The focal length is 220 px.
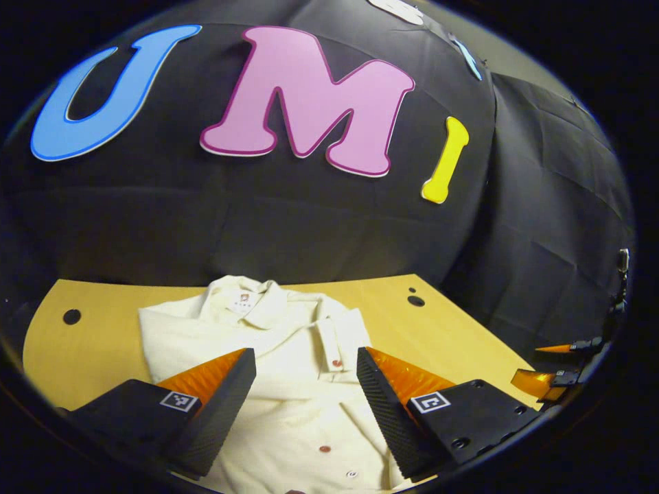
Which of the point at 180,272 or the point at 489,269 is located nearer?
the point at 180,272

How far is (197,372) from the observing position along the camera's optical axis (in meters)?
0.084

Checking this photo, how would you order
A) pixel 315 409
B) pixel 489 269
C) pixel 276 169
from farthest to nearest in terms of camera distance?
pixel 489 269 → pixel 276 169 → pixel 315 409

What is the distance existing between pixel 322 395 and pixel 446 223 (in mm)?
662

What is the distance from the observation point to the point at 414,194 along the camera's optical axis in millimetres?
508

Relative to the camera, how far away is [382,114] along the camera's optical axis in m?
0.336

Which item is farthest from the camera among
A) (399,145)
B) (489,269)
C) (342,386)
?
(489,269)

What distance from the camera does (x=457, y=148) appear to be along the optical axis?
481mm

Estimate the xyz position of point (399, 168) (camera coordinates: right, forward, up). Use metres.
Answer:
(0.155, 0.436, 0.194)

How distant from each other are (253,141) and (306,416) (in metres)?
0.451

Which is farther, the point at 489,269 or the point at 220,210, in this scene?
the point at 489,269

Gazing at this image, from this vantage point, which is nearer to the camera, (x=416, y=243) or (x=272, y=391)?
(x=272, y=391)

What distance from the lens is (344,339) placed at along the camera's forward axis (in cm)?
31.1

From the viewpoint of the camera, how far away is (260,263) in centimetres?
44.1

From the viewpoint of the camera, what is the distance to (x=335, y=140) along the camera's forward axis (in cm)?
33.9

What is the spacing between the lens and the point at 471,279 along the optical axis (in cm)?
76.6

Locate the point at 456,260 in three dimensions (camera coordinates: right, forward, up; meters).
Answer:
(0.550, 0.830, -0.061)

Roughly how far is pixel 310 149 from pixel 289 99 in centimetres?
10.7

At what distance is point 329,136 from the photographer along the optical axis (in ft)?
1.076

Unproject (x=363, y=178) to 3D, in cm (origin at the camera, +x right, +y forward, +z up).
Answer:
(7.0, 41.6, 15.5)

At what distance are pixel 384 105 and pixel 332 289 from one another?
488 mm

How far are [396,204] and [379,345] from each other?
0.362 meters

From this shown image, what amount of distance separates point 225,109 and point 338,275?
489 mm
